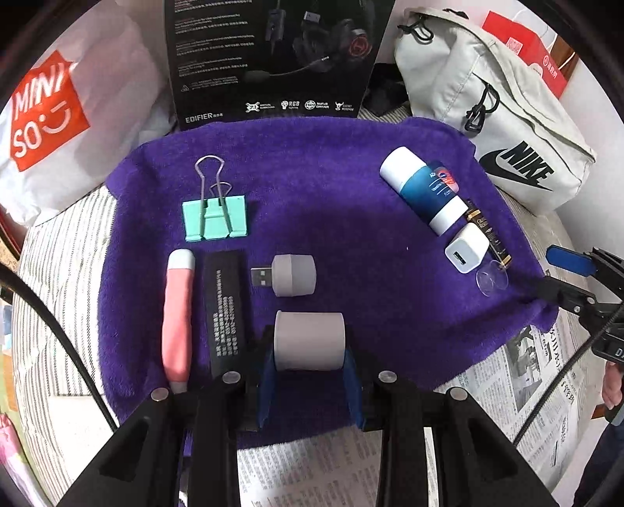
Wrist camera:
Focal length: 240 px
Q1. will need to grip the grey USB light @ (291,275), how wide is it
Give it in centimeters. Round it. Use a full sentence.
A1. Width-wise, the grey USB light @ (291,275) comes in at 2 cm.

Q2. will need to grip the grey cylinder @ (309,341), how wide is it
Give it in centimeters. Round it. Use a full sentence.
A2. Width-wise, the grey cylinder @ (309,341) comes in at 3 cm.

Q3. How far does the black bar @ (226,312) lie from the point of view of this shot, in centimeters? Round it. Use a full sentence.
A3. The black bar @ (226,312) is at a depth of 12 cm.

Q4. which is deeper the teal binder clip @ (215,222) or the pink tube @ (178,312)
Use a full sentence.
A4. Of the pair the teal binder clip @ (215,222) and the pink tube @ (178,312), the one farther out is the teal binder clip.

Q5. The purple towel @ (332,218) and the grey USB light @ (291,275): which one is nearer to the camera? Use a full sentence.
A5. Out of the purple towel @ (332,218) and the grey USB light @ (291,275), closest to the camera is the grey USB light.

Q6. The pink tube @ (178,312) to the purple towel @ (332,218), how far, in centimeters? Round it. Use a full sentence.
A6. Going straight from the pink tube @ (178,312) to the purple towel @ (332,218) covers 12 cm.

